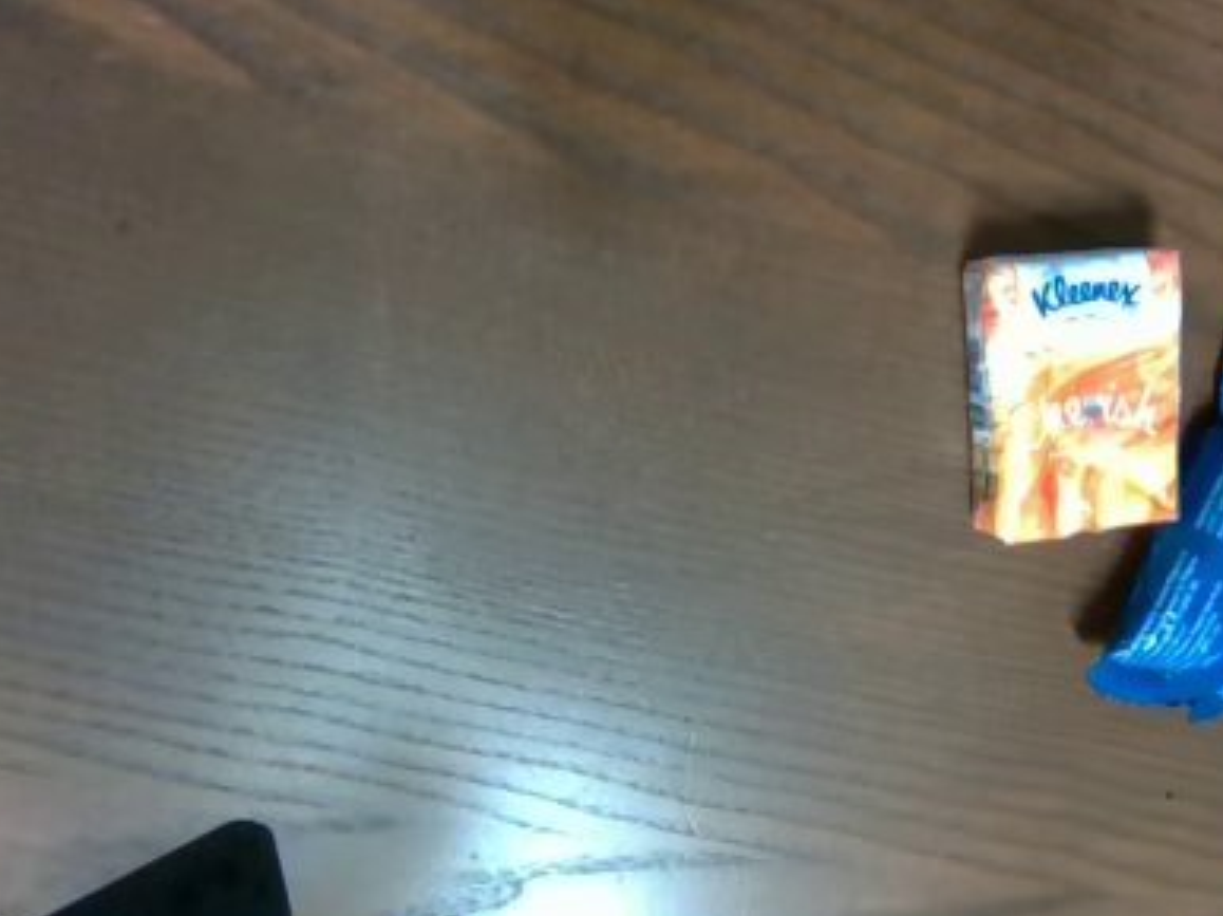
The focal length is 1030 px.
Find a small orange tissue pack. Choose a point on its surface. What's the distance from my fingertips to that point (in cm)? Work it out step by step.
Where the fingertips would meet: pixel (756, 883), depth: about 9.5 cm
Small orange tissue pack: pixel (1072, 315), depth: about 26.1 cm
Forward = object depth - fingertip depth = 26.1 - 9.5 = 16.6 cm
Right of the fingertips: about 7.8 cm
Down from the fingertips: about -8.5 cm
Straight-line distance = sqrt(forward^2 + right^2 + down^2) = sqrt(16.6^2 + 7.8^2 + (-8.5)^2) = 20.2 cm
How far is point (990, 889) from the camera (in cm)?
33.0
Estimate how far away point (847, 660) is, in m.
0.302
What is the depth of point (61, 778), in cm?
26.5
